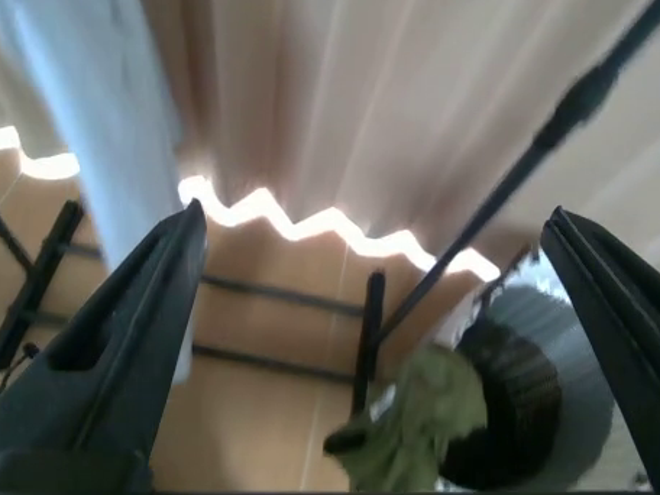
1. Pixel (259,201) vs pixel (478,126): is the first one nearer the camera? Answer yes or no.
No
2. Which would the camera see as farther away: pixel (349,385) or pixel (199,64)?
pixel (349,385)
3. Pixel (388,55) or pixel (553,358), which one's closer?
pixel (388,55)
